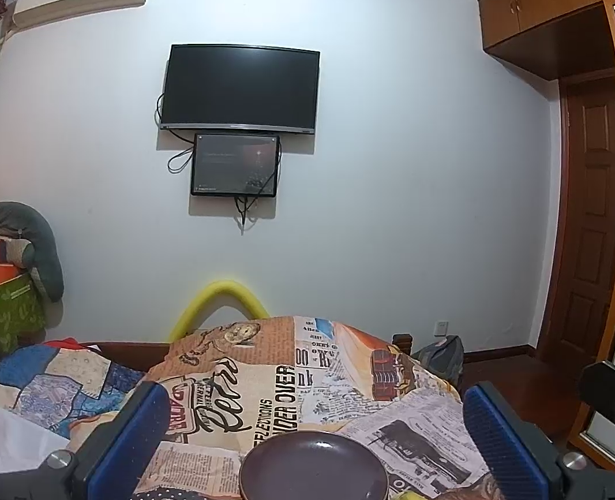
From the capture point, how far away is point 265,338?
0.87m

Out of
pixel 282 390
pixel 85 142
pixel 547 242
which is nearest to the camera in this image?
pixel 282 390

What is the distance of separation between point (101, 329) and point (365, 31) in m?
2.13

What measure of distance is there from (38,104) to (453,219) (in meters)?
2.44

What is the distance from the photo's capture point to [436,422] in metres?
0.56

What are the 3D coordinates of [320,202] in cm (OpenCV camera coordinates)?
(6.4, -23.9, 176.9)

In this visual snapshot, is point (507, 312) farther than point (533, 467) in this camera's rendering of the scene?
Yes

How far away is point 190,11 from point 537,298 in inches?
113.36

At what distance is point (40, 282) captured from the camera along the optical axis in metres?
1.38

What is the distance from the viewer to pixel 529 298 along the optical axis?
217.4cm

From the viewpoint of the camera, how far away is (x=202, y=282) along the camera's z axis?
1.70 m

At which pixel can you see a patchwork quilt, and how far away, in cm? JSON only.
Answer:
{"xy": [47, 391], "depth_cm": 75.1}

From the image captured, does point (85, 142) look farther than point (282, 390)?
Yes

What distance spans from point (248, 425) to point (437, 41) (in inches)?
85.60

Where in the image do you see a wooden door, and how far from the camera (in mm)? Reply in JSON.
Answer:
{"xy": [589, 212], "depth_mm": 1736}

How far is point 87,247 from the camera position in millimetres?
1545

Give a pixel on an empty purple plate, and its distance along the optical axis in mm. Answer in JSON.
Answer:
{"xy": [313, 478], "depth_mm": 406}

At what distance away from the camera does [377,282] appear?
6.221 ft

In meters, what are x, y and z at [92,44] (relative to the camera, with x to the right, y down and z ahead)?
(-1.143, -1.125, 1.405)

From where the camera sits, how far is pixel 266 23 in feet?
5.19

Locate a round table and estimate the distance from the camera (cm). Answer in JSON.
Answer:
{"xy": [260, 373], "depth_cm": 74.8}
